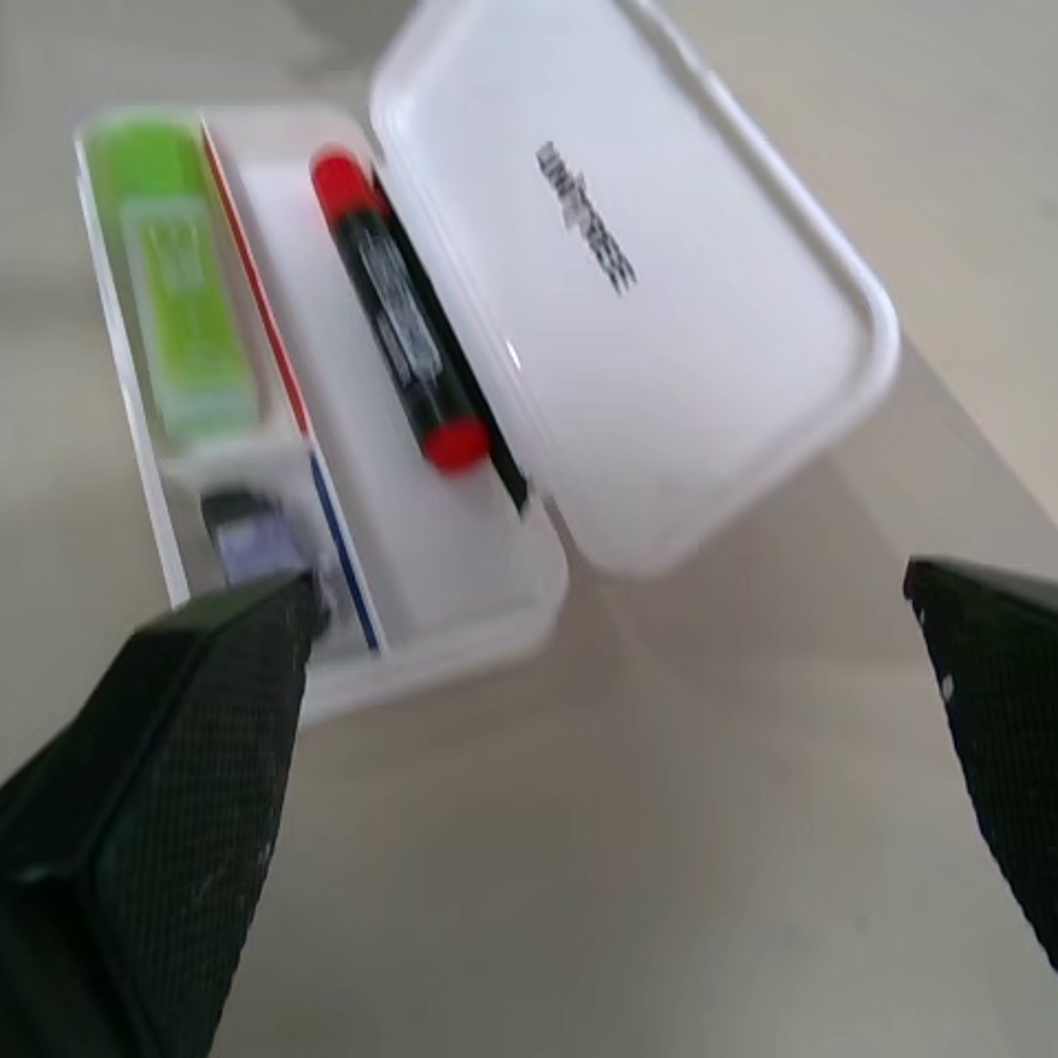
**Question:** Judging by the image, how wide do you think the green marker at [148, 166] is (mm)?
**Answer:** about 22 millimetres

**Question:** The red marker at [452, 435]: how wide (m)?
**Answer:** about 0.015 metres

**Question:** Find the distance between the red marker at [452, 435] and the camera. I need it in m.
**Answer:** about 0.215 metres

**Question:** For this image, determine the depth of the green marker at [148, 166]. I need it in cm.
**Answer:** about 24.3 centimetres

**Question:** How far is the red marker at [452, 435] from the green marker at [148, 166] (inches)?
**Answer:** about 4.8 inches

